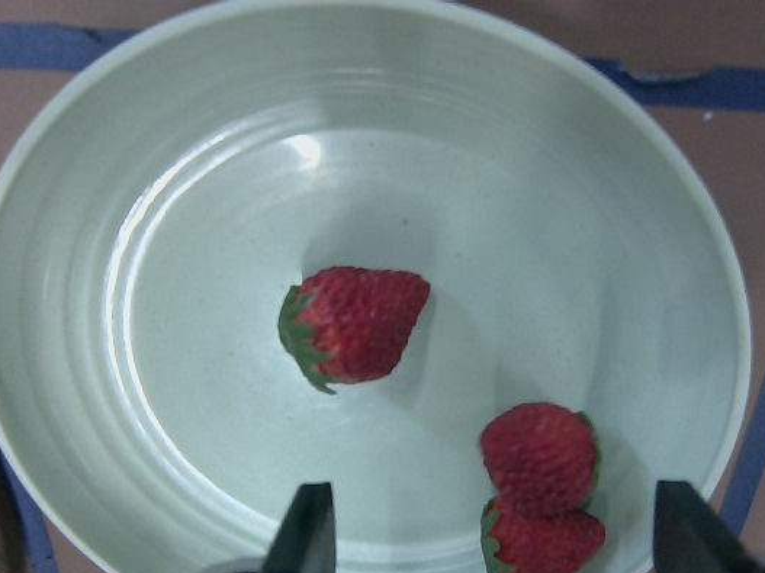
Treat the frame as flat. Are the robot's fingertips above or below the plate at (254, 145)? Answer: Below.
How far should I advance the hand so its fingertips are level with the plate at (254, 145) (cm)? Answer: About 1.2 cm.
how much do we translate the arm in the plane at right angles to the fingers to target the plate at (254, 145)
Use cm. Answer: Left 5.5 cm, then up 8.3 cm.
